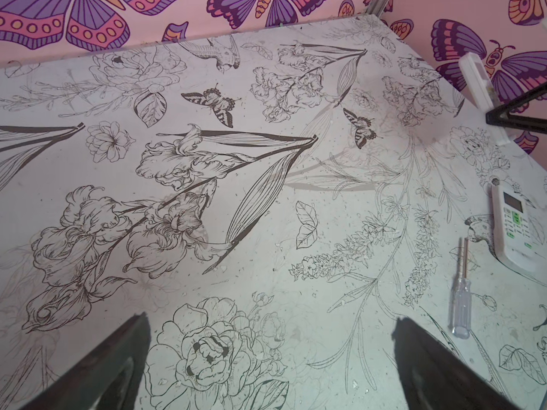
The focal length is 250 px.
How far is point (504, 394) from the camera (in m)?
0.298
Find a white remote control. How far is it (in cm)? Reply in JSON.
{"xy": [517, 256], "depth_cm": 38.4}
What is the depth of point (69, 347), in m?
0.227
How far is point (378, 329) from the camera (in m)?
0.299
